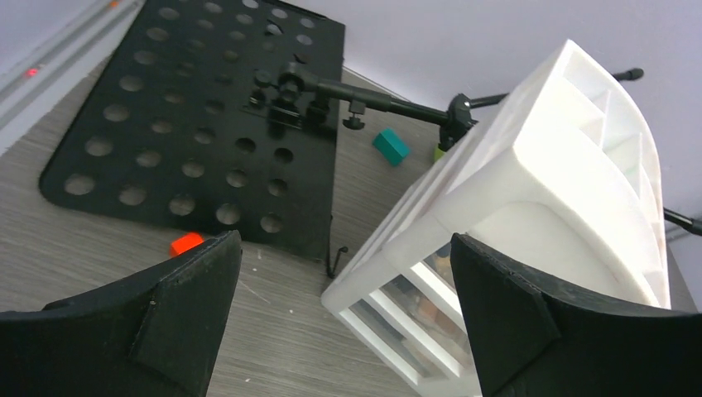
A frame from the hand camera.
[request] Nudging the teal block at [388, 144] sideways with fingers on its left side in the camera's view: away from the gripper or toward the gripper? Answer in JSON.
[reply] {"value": "away from the gripper"}
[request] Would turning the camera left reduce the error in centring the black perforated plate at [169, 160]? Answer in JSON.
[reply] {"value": "yes"}
